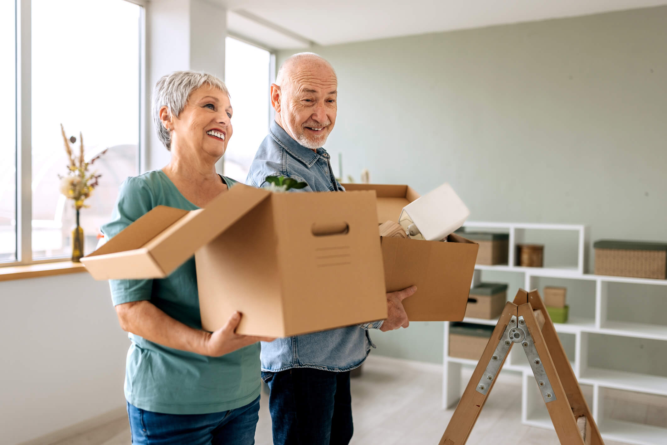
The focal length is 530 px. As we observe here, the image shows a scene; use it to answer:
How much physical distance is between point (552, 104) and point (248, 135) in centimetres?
226

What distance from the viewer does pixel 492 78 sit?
3.80 m

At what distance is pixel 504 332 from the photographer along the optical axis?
1.61 meters

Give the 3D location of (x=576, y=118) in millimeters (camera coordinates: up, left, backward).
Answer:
(704, -1643, -3564)

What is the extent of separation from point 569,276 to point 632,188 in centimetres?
86

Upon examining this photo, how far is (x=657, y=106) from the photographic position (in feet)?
11.0

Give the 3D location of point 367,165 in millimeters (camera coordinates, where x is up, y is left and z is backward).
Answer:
(465, -273, -4285)

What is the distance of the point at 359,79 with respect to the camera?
429 centimetres

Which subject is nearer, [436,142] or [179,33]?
[179,33]

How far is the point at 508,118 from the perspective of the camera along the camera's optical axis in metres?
3.76

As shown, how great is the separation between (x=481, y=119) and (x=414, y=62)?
70 cm

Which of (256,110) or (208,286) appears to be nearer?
(208,286)

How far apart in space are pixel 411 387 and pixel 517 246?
1.22m

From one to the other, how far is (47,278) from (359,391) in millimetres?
2042

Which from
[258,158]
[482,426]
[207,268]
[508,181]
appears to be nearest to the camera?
[207,268]

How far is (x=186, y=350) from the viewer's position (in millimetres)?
982

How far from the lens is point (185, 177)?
3.78 feet

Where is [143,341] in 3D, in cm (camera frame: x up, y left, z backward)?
(-24, 39, -107)

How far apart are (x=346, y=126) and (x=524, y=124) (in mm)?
1403

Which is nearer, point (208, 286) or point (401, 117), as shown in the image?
point (208, 286)

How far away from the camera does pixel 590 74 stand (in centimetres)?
351

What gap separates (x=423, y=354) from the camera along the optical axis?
4.05 meters

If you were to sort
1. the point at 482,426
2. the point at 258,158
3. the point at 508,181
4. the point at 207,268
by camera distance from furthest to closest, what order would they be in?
the point at 508,181 → the point at 482,426 → the point at 258,158 → the point at 207,268
